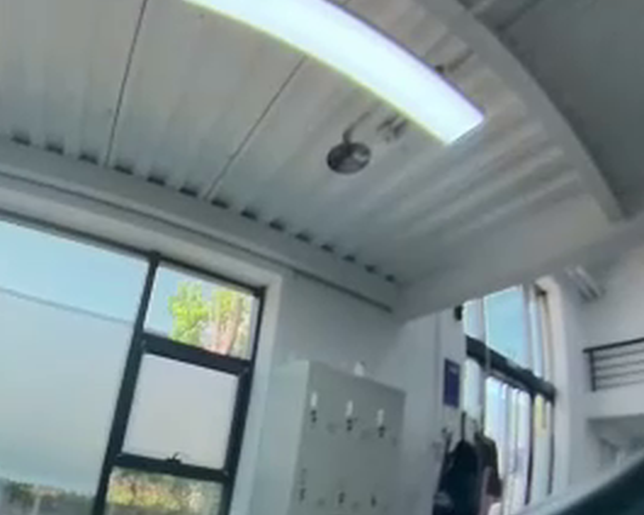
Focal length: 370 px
[request] What is the distance between the camera and the spot at pixel [253, 496], in m? Number only.
[reply] 1.96
[request] What is the distance between the camera and the spot at pixel [44, 411], in m? Number only.
[reply] 1.64
[request] What is the distance between the camera and the spot at pixel [32, 300], in m? Number only.
[reply] 1.86
[request] What is the distance between the camera and the spot at pixel [455, 443], in m? Number only.
[reply] 2.69
[request] What is the distance between the camera and the spot at pixel [183, 290], in m? Number only.
[reply] 2.57
[request] What is the distance between the camera and the spot at pixel [103, 222], in m? Number only.
[reply] 2.16
[request] Determine whether the spot at pixel [424, 457] is positioned at a distance of less than 2 metres from the camera. Yes or no?
[reply] No
[request] Not the pixel distance, the real one: how far is the spot at pixel [455, 443] from the spot at pixel [32, 300], in m? Number only.
[reply] 3.26
